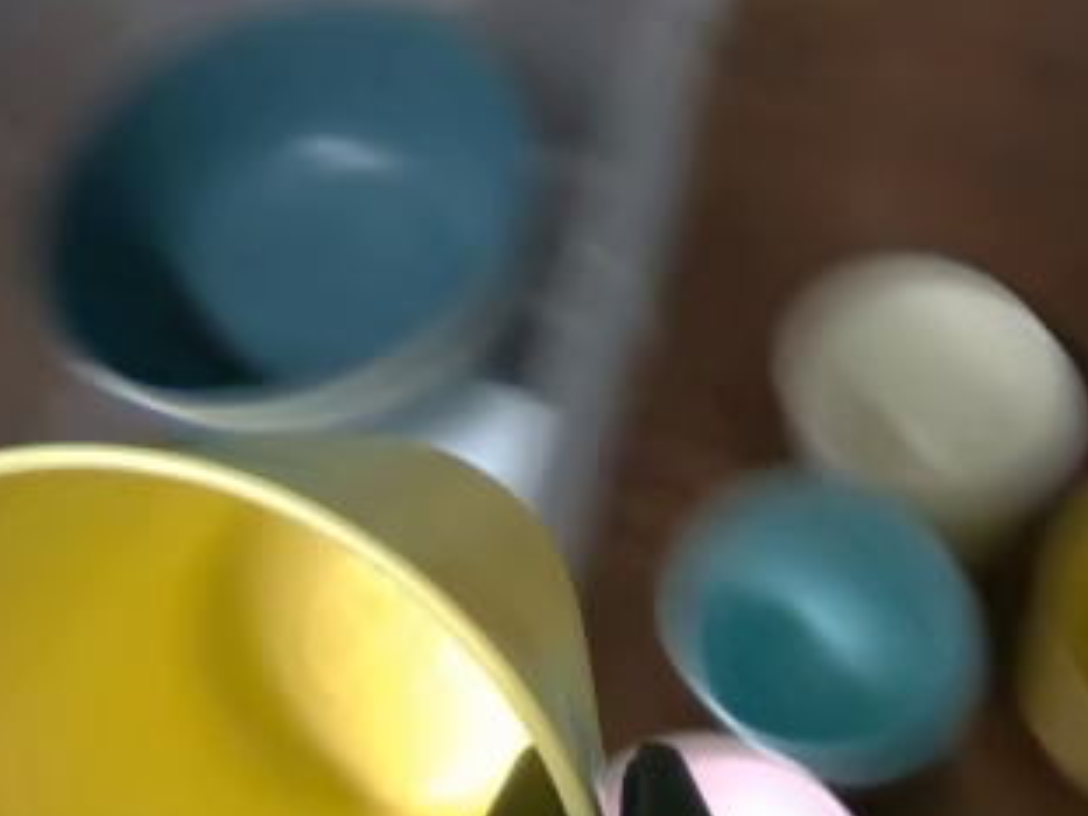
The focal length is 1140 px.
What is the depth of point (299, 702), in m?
0.159
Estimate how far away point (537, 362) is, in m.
0.435
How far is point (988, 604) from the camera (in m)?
0.375
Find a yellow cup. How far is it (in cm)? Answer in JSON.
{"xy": [89, 737], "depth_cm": 13.2}
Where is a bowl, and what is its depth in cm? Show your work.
Position in the image: (820, 607)
Endpoints: (763, 743), (889, 501)
Size in pixels = sqrt((889 - 763)^2 + (743 - 501)^2) = 273 px
True size: about 7.3 cm
Depth = focal length * true size / size in pixels = 1140 * 7.3 / 273 = 30.5 cm
